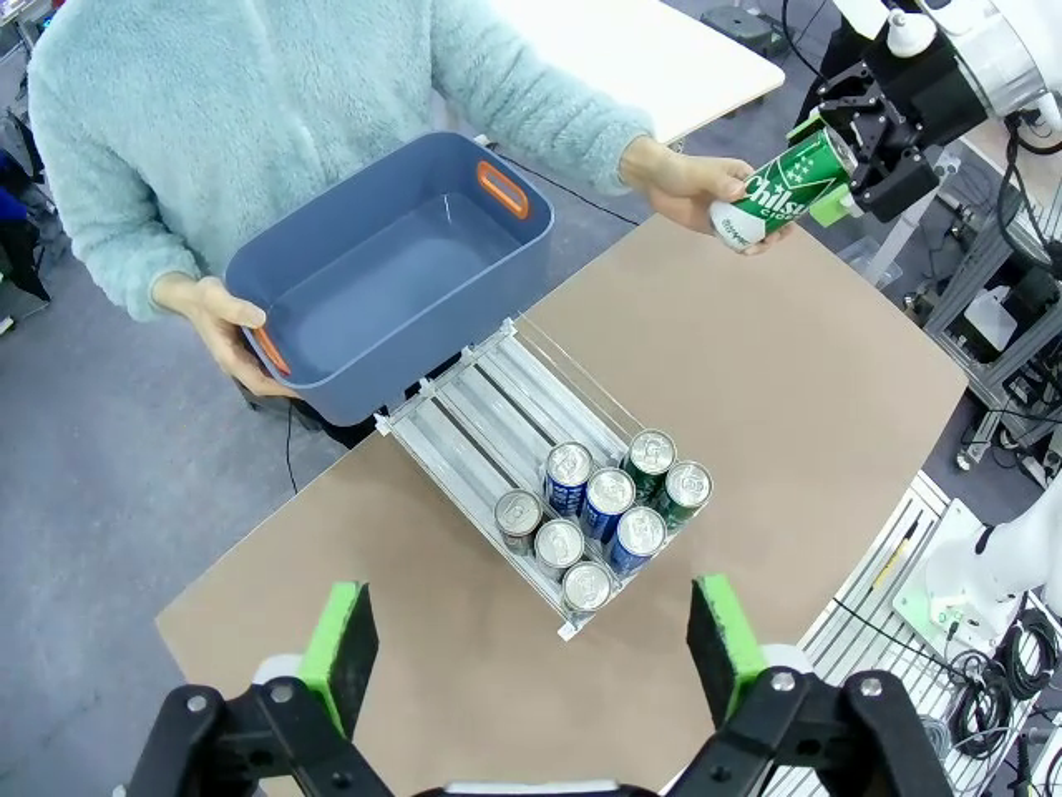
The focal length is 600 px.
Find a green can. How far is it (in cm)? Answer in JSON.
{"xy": [684, 497], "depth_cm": 61.4}
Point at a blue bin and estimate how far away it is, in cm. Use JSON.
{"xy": [392, 273], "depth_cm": 63.5}
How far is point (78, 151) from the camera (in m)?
0.436
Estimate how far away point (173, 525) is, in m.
1.588
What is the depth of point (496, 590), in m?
0.710
